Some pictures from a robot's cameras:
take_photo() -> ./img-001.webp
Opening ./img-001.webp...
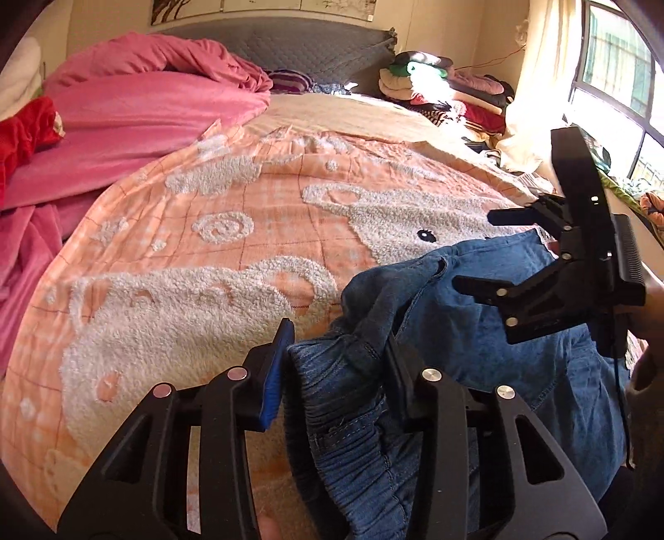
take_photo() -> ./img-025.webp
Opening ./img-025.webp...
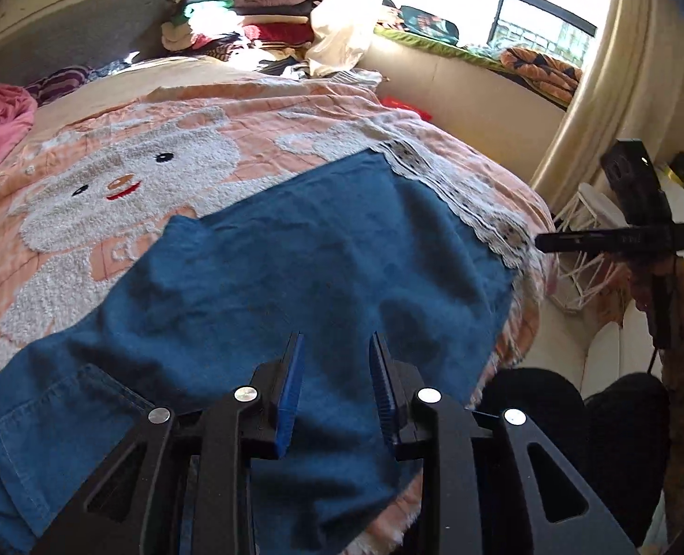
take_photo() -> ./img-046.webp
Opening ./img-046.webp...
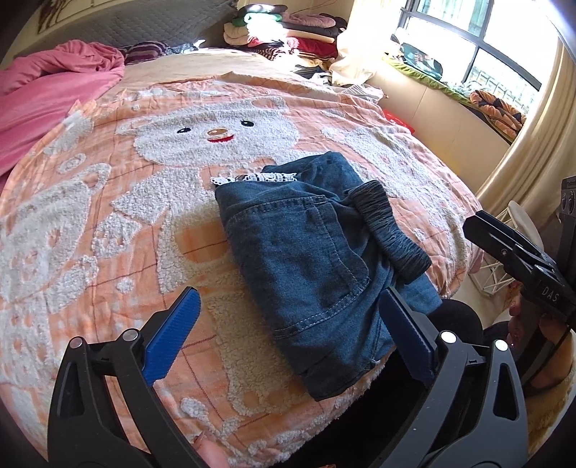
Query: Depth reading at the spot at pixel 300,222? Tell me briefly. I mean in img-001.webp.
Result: Roughly 28.0 centimeters from the viewpoint.
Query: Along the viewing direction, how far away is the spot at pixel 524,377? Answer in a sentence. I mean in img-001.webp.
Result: I'd estimate 15.4 centimeters.
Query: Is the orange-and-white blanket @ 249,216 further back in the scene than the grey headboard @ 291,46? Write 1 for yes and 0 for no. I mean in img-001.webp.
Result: 0
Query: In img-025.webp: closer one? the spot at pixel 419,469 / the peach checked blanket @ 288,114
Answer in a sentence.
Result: That would be the spot at pixel 419,469.
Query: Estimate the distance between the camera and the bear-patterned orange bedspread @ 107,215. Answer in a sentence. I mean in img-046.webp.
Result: I'd say 19.4 centimeters.
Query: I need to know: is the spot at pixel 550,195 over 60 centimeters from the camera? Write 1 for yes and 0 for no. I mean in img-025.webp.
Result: 1
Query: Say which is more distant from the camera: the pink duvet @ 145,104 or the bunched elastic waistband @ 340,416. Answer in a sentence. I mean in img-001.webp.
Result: It's the pink duvet.
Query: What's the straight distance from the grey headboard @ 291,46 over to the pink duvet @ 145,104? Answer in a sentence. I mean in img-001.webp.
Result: My estimate is 158.2 centimeters.
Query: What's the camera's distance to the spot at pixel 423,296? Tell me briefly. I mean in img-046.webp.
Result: About 18.9 centimeters from the camera.
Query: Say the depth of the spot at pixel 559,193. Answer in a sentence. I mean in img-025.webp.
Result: It's 110.2 centimeters away.
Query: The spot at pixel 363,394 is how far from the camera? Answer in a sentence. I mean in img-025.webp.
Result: I'd say 15.0 centimeters.
